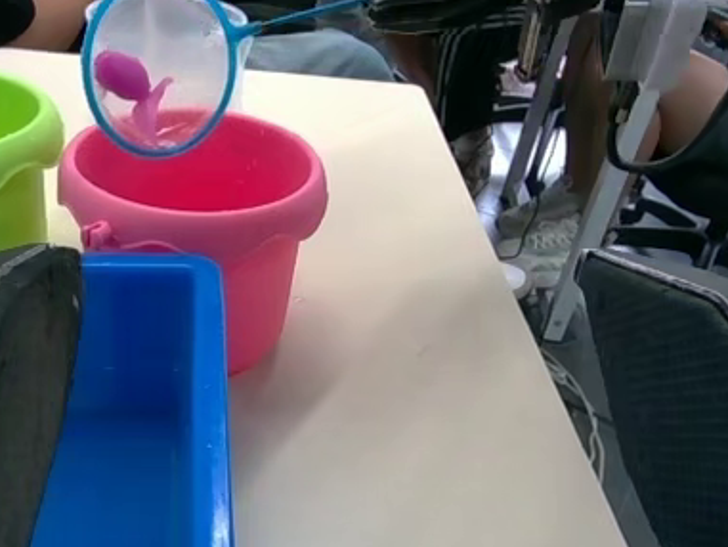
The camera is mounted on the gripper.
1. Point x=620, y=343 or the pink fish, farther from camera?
The pink fish.
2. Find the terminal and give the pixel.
Not in this picture.
